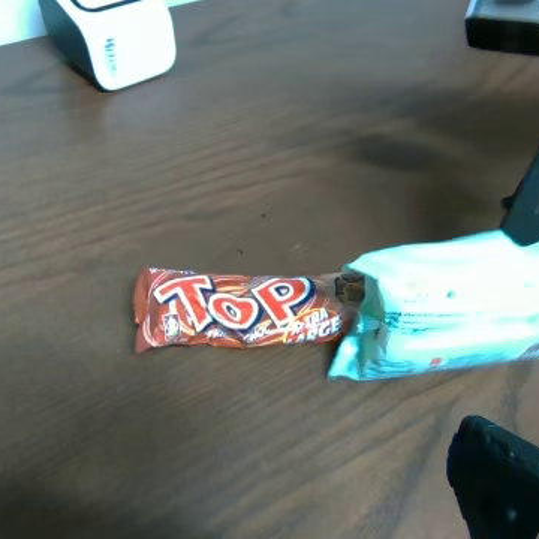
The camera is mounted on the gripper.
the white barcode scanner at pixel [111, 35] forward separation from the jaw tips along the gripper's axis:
39 cm.
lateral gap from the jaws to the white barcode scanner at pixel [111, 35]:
Left 9 cm.
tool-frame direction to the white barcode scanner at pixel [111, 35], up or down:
Up.
